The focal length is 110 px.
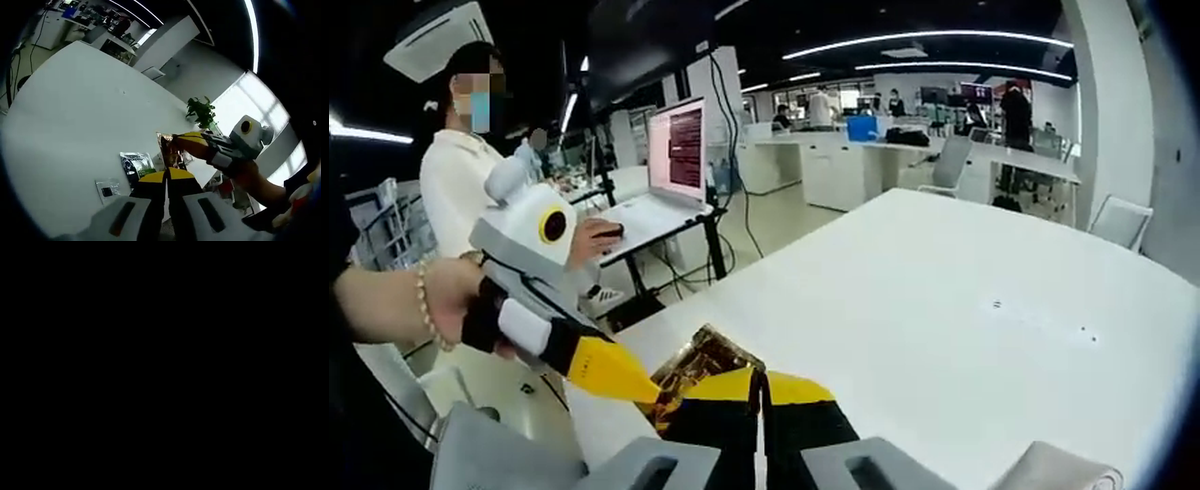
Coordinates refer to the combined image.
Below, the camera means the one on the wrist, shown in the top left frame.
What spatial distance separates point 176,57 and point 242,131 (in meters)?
3.974

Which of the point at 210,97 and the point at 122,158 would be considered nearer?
the point at 122,158

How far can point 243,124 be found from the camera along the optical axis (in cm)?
16.5

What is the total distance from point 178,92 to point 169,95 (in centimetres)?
185.2

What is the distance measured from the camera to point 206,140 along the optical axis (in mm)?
160

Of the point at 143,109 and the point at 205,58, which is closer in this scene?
the point at 143,109

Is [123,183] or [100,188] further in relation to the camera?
[123,183]

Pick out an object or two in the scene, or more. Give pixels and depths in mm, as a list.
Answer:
- white table (75, 110): 246 mm
- shiny brown packet (170, 150): 154 mm

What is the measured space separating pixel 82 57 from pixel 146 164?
0.702 m

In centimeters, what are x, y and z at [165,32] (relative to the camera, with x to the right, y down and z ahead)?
(6.1, -234.3, 209.5)

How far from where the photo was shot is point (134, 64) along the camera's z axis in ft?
8.231

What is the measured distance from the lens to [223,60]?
242.7cm

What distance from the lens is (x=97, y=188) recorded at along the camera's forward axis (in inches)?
6.57

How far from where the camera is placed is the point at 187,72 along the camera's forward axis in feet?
9.982

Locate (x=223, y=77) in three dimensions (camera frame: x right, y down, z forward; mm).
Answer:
(1674, -1179, 2387)

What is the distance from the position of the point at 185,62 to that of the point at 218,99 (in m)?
1.687

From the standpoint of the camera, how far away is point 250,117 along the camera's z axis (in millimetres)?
153

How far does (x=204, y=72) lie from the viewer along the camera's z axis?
8.927 feet
